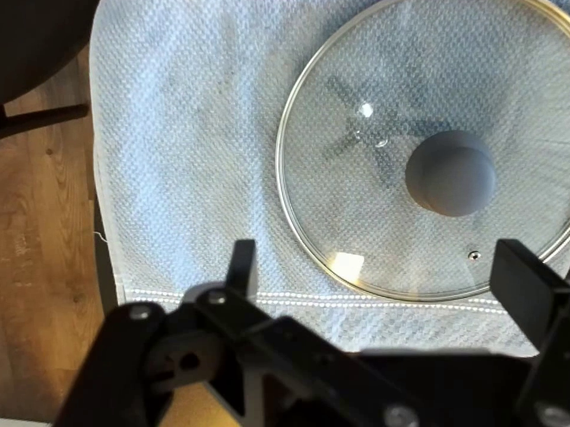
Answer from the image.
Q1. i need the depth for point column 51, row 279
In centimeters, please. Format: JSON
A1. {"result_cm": 141.1}

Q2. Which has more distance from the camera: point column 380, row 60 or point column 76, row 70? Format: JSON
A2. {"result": "point column 76, row 70"}

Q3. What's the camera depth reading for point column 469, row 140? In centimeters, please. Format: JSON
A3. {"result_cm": 31.8}

